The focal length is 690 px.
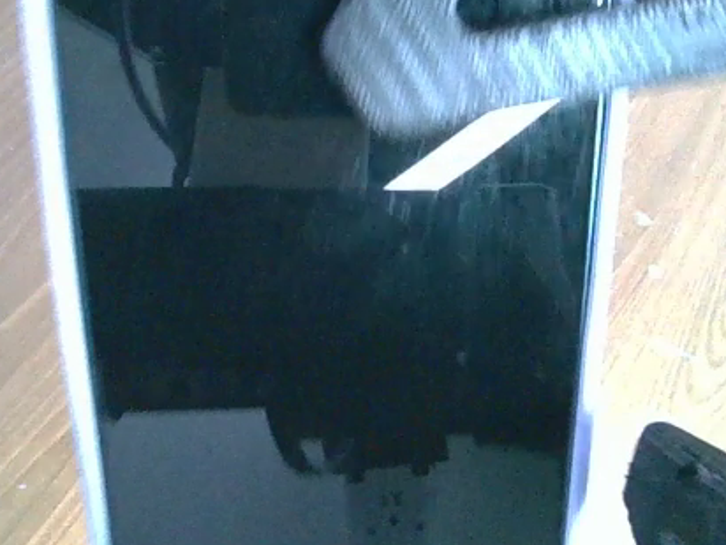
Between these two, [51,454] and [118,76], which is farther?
[51,454]

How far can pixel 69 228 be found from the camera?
8.6 cm

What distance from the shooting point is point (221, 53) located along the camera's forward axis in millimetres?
82

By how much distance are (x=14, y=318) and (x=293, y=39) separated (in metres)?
0.266

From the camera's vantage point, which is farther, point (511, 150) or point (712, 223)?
point (712, 223)

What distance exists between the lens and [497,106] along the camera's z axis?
0.080 metres

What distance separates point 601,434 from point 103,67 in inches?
11.23

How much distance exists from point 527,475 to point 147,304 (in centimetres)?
5.9

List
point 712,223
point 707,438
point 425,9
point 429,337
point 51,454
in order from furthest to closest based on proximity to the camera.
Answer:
1. point 712,223
2. point 707,438
3. point 51,454
4. point 429,337
5. point 425,9

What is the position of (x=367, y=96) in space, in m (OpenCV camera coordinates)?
(0.000, -0.020, 0.079)

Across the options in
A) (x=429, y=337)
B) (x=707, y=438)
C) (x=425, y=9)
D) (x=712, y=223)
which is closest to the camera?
(x=425, y=9)

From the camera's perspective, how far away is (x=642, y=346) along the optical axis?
1.076 ft

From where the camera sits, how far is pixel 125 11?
7.8cm

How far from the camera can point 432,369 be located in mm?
97

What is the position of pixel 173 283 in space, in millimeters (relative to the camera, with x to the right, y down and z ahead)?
(-25, 1, 90)

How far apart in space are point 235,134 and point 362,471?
0.051 meters

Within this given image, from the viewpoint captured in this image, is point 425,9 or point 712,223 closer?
point 425,9

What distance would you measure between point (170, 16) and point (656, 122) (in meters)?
0.338

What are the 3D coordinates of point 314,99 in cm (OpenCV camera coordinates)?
(-0.6, -2.1, 8.5)

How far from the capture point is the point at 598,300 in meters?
0.098

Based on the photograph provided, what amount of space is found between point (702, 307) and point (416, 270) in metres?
0.287

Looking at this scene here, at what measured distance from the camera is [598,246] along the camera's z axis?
9.5 cm

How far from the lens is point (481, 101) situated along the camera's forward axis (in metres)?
0.080
